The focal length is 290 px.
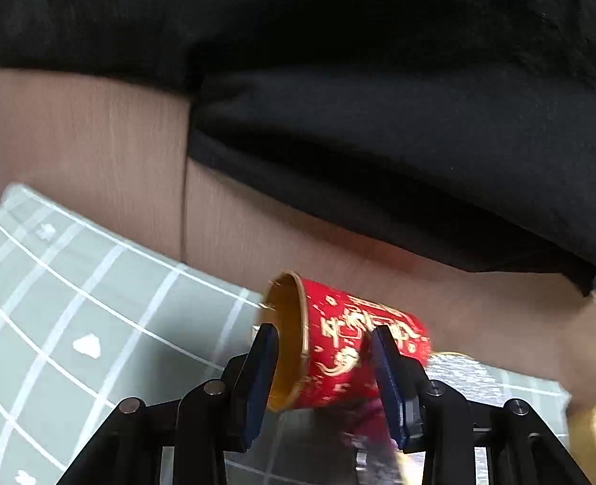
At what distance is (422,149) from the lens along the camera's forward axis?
0.313ft

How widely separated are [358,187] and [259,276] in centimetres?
10.0

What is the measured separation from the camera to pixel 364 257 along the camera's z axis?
0.163m

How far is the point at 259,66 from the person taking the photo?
100 mm

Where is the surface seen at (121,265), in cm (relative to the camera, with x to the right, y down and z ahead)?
(-11.8, 1.4, 16.9)

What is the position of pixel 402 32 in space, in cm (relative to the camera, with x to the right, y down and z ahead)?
(3.4, -7.3, 7.6)

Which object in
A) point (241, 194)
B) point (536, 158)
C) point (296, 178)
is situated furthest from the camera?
point (241, 194)

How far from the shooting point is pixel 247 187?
0.507ft

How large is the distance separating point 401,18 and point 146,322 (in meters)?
0.188

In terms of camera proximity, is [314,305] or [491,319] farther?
[491,319]

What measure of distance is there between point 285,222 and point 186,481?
13.5 cm

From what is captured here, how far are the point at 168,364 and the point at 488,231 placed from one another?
0.175 m

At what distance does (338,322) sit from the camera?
11.6 cm

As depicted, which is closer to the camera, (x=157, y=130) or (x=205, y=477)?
(x=205, y=477)

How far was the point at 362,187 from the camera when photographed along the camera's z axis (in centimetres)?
12.2

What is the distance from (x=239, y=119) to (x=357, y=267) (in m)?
0.105

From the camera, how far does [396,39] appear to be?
0.260 feet

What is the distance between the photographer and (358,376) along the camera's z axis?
11.2cm

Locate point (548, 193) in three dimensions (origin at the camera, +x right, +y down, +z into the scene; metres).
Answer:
(0.097, -0.021, 0.082)

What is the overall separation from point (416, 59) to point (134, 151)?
161 millimetres

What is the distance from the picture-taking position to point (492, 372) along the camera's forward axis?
19.3 centimetres

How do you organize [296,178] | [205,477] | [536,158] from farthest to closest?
[296,178], [536,158], [205,477]

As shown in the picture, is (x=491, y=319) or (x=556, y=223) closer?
(x=556, y=223)
